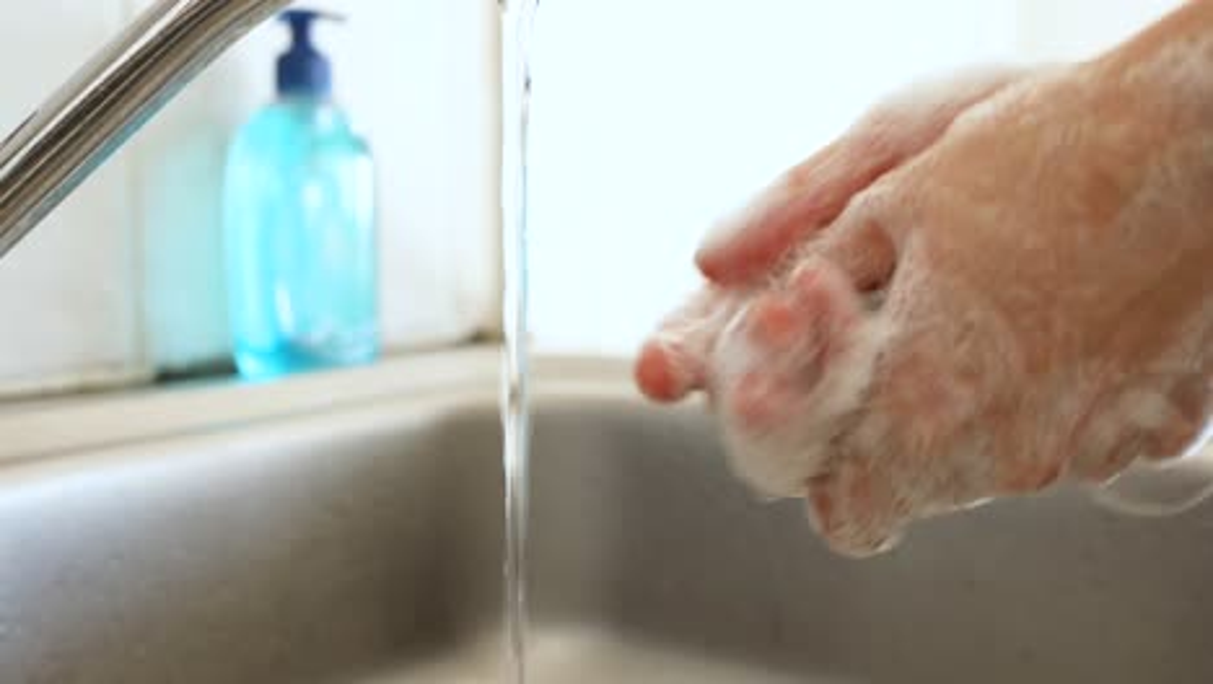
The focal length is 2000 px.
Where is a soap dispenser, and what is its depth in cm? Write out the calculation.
Pixel: (301, 226)
Opposite edges: (299, 11), (301, 369)
Size in pixels = √((301 - 299)² + (369 - 11)²) = 358 px
True size ≈ 18.0 cm
Distance = focal length · true size / size in pixels = 2000 · 18.0 / 358 = 100.6 cm
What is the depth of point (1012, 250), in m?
0.584
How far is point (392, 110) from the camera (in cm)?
112.0
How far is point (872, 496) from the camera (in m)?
0.601
